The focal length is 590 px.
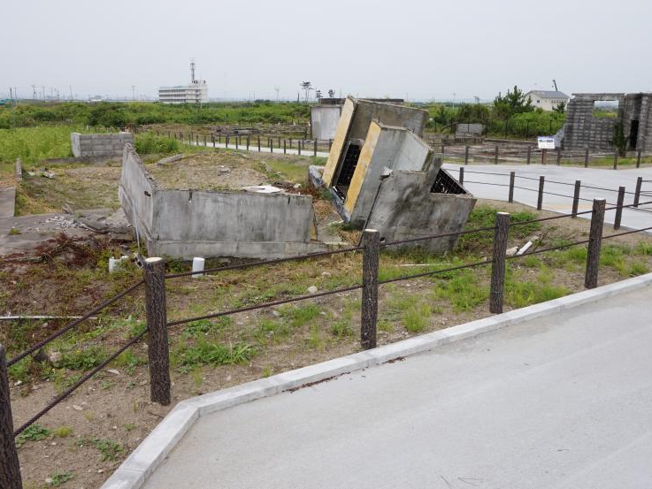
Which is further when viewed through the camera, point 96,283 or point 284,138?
point 284,138

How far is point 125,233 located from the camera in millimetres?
11851

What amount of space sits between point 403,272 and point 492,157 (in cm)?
2131

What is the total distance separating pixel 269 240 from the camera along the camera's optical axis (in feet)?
33.8

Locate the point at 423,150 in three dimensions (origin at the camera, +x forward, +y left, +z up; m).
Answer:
(11.16, -1.83, 1.77)

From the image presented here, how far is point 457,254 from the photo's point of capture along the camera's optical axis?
11.8 meters

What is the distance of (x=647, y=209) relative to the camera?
13.2m

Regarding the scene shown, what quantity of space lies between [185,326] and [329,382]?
7.30ft

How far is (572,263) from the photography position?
364 inches

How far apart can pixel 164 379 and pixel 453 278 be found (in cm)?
487

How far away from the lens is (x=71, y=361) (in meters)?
5.90

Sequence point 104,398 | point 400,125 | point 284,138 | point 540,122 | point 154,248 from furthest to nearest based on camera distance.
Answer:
point 540,122 → point 284,138 → point 400,125 → point 154,248 → point 104,398

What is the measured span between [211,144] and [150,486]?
35.3m

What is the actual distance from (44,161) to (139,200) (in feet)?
52.1

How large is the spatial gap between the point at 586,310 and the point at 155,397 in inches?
189

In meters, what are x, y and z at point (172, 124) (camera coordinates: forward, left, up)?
(60.62, 15.63, 12.22)

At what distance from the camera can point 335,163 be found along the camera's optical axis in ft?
46.9

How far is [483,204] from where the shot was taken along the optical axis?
1459 cm

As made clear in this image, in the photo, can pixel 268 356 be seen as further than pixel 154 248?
No

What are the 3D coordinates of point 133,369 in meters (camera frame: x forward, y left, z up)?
(5.59, 1.80, -1.17)

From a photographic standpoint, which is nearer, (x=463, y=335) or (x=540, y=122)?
(x=463, y=335)

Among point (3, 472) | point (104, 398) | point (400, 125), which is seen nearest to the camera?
point (3, 472)

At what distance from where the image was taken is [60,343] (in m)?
6.68
